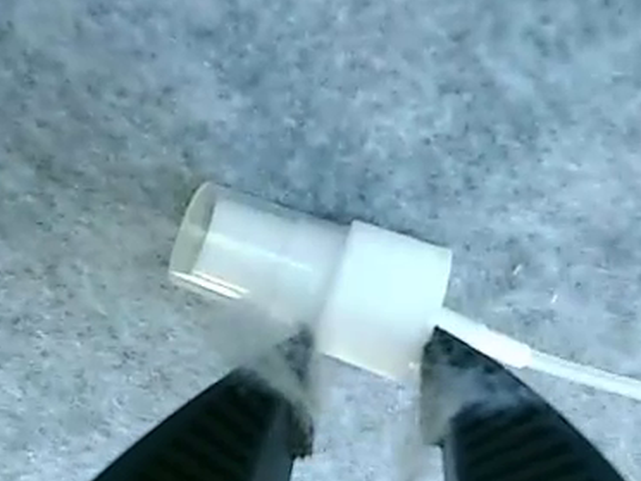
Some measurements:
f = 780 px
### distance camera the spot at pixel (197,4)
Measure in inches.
4.1

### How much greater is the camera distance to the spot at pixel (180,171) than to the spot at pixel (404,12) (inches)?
1.0

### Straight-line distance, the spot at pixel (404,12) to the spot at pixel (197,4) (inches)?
1.1

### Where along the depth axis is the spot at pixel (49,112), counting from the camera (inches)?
4.8

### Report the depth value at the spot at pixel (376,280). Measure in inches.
4.8

